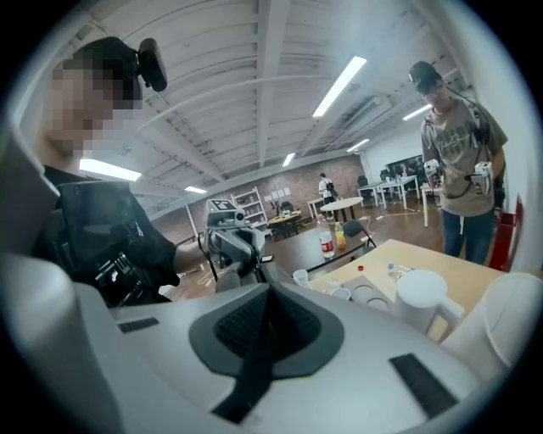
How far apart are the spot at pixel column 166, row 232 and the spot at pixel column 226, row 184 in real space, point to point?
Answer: Around 3.09 m, point to point.
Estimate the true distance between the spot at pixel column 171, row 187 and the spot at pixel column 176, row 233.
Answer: Estimated: 1.75 m.
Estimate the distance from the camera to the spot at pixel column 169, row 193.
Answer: Around 3.71 m.
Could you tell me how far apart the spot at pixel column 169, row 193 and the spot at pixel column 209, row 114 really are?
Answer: Somewhere around 3.30 m.
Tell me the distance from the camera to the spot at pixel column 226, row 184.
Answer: I'd say 4.80 m.
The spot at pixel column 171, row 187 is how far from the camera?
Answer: That's 3.82 m.
